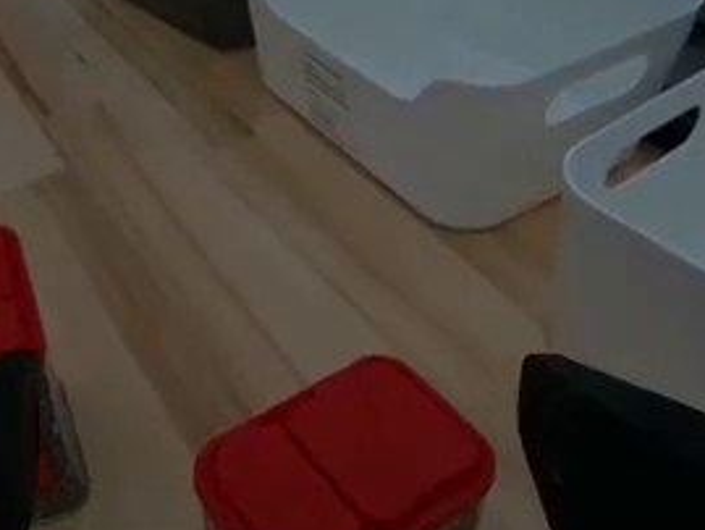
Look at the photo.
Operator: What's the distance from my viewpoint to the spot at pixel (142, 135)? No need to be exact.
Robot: roughly 44cm
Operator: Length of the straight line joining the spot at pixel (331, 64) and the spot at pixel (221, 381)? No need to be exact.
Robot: roughly 16cm
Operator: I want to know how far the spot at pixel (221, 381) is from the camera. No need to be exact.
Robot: roughly 32cm
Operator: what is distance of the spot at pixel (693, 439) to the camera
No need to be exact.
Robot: roughly 9cm
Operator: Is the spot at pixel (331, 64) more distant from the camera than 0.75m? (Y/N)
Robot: N
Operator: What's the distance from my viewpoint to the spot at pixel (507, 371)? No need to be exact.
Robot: roughly 33cm
